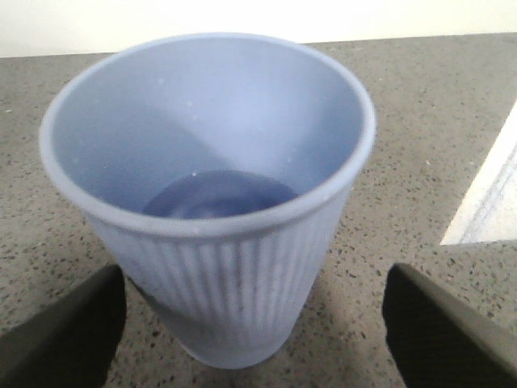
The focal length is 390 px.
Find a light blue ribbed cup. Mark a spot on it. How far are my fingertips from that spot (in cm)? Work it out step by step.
Where the fingertips would meet: at (263, 293), depth ≈ 11.7 cm
Light blue ribbed cup: at (173, 108), depth ≈ 13.2 cm
Ahead = object depth − fingertip depth = 13.2 − 11.7 = 1.5 cm
Right of the fingertips ≈ -3.0 cm
Down from the fingertips ≈ -5.7 cm
Total distance = √(ahead² + right² + down²) = √(1.5² + (-3.0)² + (-5.7)²) = 6.6 cm
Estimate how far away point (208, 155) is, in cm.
14.8
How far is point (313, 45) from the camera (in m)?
0.34
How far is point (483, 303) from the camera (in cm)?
18.0
